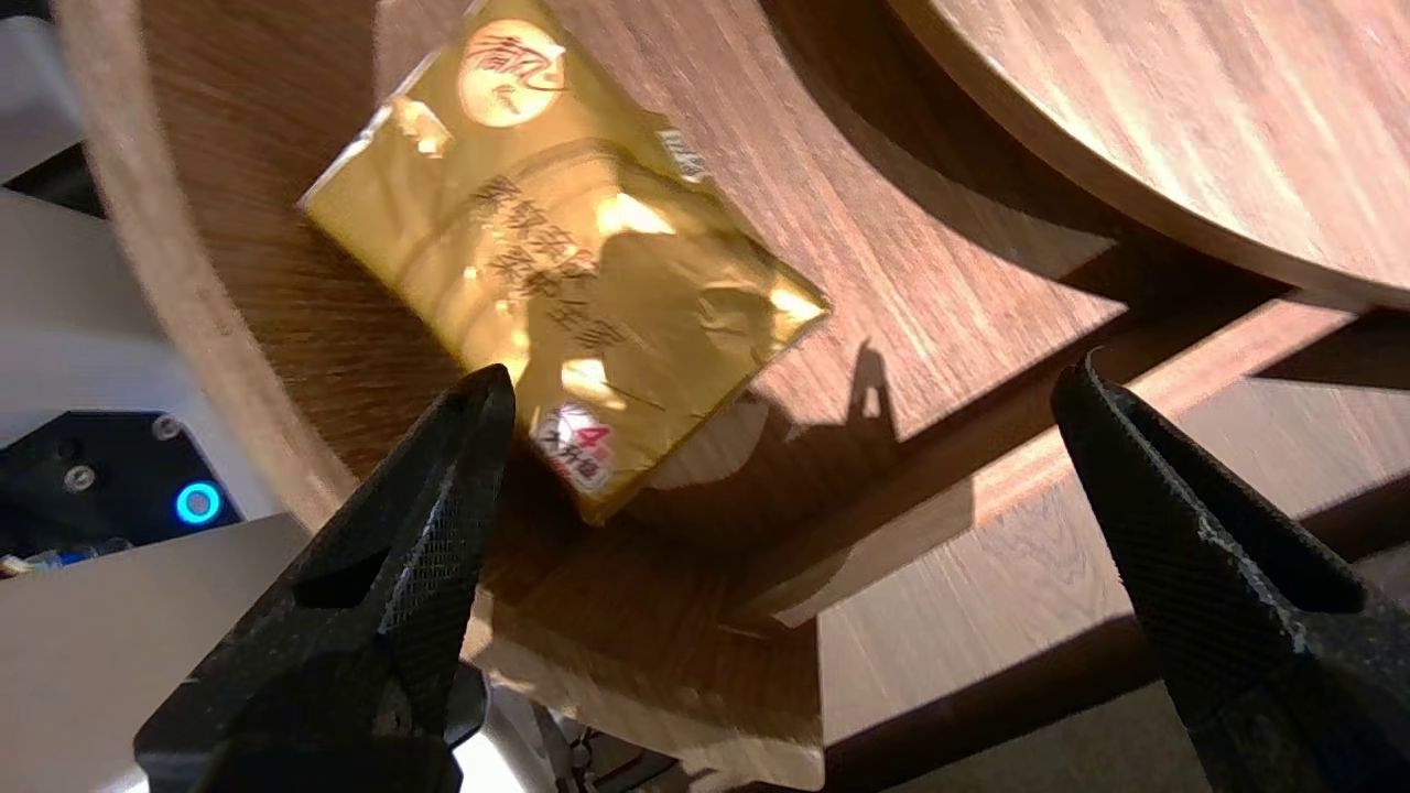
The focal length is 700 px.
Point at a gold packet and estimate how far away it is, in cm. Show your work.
Pixel: (521, 199)
Edges: (408, 79), (712, 413)
Span in the image = sqrt((712 - 408)**2 + (413 - 79)**2) = 452 px
True span ~ 12.9 cm
Depth = focal length * true span / span in the image = 700 * 12.9 / 452 = 20.0 cm
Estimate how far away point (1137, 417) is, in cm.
9.1
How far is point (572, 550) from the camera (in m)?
0.231
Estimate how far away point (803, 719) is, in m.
0.192
